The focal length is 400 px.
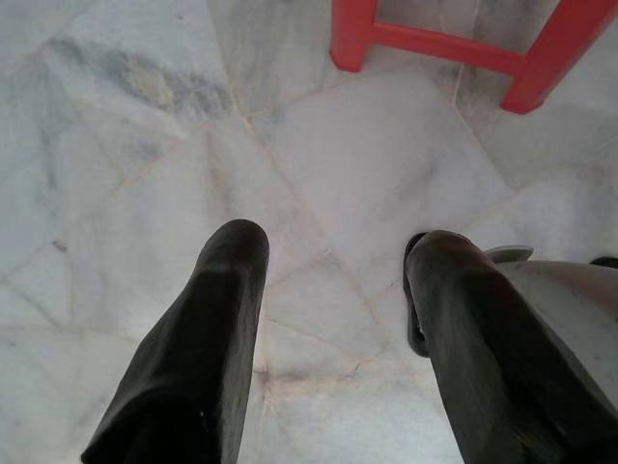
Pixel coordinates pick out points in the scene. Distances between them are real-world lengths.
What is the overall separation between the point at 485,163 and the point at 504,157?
3.1cm

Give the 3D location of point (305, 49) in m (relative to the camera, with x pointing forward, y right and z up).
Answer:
(0.651, -0.007, 0.307)

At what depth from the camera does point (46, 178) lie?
73.8 centimetres

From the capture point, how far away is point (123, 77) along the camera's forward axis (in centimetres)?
70.6

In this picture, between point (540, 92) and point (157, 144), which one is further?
point (157, 144)

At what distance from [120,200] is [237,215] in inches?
8.84

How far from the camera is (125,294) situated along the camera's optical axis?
715 millimetres

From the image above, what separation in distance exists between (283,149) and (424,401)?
475 mm

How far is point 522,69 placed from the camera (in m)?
0.49

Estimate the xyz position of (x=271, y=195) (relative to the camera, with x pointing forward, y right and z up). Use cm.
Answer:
(66.5, -6.5, 6.4)

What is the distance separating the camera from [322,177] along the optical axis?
652 millimetres

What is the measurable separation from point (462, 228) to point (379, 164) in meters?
0.17

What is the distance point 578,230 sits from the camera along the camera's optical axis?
60.0 centimetres

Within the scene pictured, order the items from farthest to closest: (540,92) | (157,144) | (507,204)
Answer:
1. (157,144)
2. (507,204)
3. (540,92)

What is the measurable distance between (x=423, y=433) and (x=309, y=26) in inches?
27.42

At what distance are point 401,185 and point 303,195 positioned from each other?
16.1cm

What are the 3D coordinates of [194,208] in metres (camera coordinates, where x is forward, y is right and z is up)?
(0.688, -0.203, 0.044)

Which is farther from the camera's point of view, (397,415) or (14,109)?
(14,109)

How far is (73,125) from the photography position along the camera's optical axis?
2.380 feet

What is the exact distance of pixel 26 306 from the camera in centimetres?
75.3

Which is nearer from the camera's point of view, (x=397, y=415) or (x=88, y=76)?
(x=397, y=415)

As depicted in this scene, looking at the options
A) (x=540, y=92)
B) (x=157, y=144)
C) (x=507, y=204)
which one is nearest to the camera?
(x=540, y=92)

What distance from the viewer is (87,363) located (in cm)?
73.3
